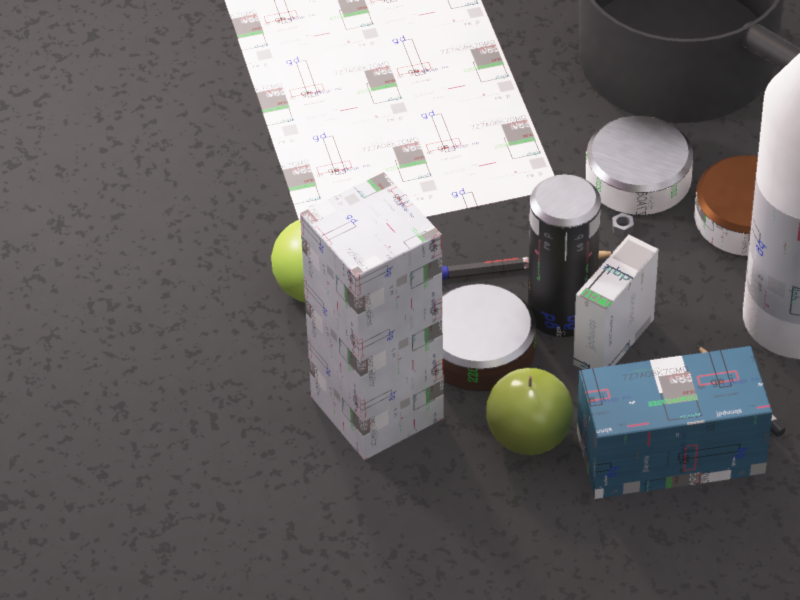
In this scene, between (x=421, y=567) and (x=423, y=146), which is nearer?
(x=421, y=567)

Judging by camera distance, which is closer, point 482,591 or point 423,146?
point 482,591

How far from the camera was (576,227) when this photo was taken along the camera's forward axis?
2275 mm

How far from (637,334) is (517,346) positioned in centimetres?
10.4

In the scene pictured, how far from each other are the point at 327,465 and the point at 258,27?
47.8 centimetres

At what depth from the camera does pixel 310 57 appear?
2581 millimetres

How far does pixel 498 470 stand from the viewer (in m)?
2.287

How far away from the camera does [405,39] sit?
2.593 metres

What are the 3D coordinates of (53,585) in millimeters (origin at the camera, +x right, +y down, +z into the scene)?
(-251, 207, 2225)

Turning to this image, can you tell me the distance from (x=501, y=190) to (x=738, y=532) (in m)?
0.384

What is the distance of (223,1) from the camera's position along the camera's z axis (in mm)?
2629

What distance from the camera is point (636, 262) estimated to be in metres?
2.311

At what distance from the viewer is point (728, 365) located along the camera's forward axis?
2.255 m

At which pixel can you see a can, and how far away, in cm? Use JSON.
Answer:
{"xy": [561, 249], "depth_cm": 229.2}

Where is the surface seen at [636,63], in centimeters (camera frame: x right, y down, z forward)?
(19.1, -19.1, 248.4)

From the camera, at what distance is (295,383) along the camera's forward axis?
2.347 m

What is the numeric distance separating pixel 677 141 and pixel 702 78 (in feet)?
0.201
